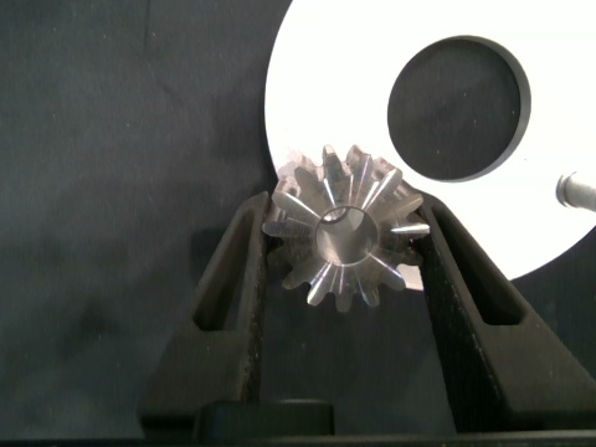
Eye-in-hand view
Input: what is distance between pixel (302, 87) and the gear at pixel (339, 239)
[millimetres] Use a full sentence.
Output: The straight-line distance between pixel (302, 87) and the gear at pixel (339, 239) is 64 mm.
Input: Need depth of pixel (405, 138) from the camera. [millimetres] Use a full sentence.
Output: Pixel (405, 138) sits 149 mm from the camera.
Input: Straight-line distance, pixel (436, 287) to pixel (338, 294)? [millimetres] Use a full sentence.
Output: The Euclidean distance from pixel (436, 287) to pixel (338, 294) measures 25 mm.
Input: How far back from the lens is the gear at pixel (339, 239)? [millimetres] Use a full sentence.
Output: From the lens, the gear at pixel (339, 239) is about 103 mm away.
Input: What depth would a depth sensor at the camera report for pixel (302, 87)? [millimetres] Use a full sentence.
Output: In camera coordinates, pixel (302, 87) has a depth of 140 mm.
